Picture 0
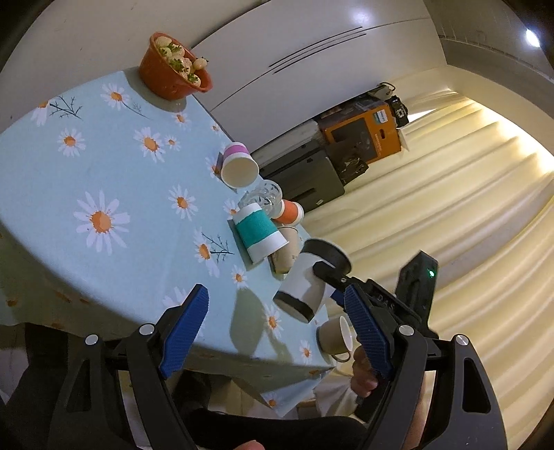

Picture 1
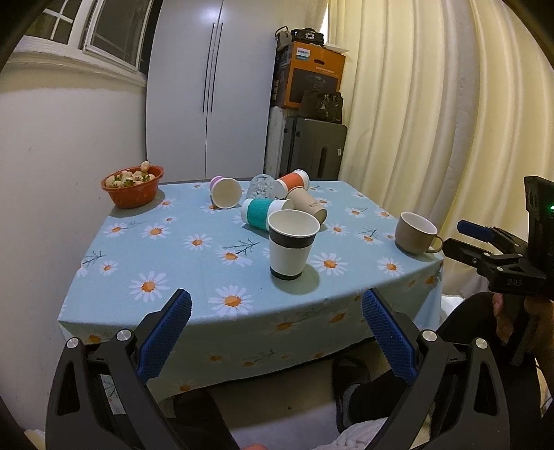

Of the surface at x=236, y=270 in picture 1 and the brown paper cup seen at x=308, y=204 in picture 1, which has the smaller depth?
the surface at x=236, y=270 in picture 1
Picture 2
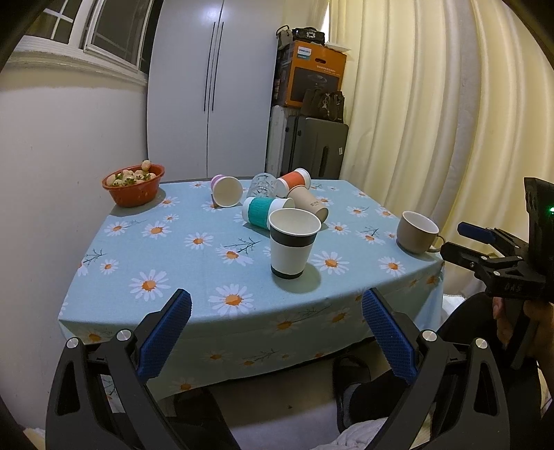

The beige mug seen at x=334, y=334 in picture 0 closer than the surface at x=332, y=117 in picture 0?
yes
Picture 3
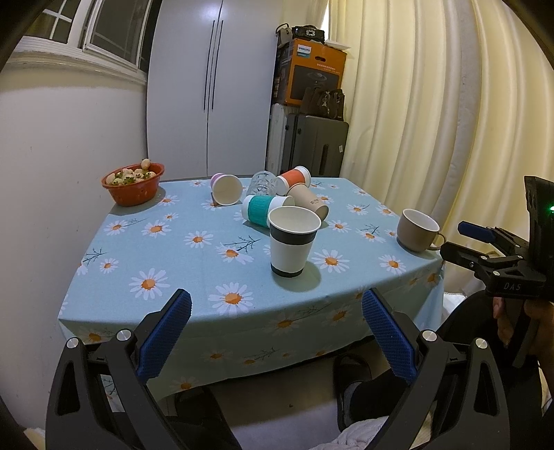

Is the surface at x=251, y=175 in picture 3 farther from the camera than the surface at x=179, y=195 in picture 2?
yes
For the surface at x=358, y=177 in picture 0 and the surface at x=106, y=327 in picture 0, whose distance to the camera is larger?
the surface at x=358, y=177 in picture 0
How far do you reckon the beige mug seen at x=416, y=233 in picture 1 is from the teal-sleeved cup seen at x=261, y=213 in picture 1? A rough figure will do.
~13 inches
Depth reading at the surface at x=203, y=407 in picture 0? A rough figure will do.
~16 inches
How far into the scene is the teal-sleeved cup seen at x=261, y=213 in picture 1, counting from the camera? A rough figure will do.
~16 inches
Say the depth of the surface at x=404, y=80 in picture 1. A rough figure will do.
~32 inches
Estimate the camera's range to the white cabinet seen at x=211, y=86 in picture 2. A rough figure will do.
~52 inches
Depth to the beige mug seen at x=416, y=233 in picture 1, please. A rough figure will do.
~15 inches
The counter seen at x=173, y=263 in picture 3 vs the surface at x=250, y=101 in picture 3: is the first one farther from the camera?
no
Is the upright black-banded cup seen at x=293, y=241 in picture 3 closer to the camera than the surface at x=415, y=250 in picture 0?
yes
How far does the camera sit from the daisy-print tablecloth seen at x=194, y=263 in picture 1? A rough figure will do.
~13 inches
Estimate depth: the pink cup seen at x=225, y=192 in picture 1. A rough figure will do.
~19 inches
